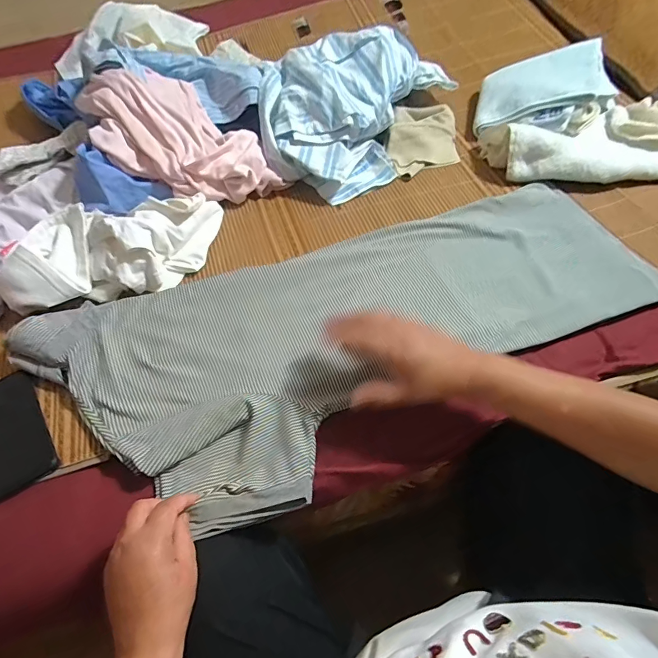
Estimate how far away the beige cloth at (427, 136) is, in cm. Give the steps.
Opposite edges: (385, 142), (455, 142)
Actual size ≈ 12.3 cm
Size in the image = 455 − 385 = 70 px
Focal length ≈ 420 px
Distance = focal length × actual size / size in the image = 420 × 12.3 / 70 = 73.8 cm
